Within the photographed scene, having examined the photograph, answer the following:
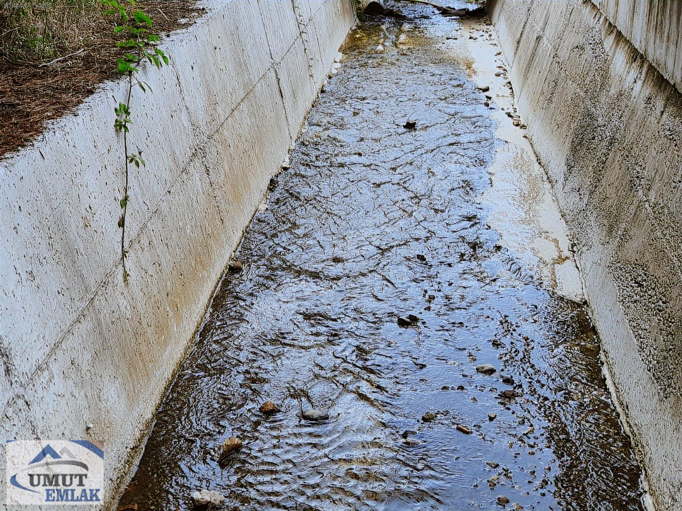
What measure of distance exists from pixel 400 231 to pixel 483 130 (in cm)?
282

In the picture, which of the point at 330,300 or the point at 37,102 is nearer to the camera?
the point at 37,102

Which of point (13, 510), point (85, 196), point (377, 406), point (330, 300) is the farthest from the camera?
point (330, 300)

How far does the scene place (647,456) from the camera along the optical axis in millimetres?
3229

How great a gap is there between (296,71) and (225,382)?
5.07 metres

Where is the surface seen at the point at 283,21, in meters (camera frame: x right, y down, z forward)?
(-0.69, -2.80, 7.59)

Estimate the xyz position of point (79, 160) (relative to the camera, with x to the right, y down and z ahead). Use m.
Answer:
(-1.24, -0.45, 3.01)

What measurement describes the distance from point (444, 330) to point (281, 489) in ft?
5.40

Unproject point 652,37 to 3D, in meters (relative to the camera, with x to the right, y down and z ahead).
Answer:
(2.12, -1.48, 4.31)

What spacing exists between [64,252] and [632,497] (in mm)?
2921

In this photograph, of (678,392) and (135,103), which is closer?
(678,392)

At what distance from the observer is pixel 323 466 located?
3223mm

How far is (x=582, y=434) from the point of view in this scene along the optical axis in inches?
136

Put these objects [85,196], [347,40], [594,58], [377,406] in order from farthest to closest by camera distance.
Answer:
1. [347,40]
2. [594,58]
3. [377,406]
4. [85,196]

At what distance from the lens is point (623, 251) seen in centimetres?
405

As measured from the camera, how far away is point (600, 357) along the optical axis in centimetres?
404

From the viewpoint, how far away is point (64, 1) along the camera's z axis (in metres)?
4.78

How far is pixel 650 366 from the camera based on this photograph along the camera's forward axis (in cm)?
338

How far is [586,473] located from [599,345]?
1.15 meters

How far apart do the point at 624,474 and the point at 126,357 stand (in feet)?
8.52

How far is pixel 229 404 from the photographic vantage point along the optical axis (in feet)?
11.9

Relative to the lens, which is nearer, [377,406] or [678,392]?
[678,392]

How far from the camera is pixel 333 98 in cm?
888
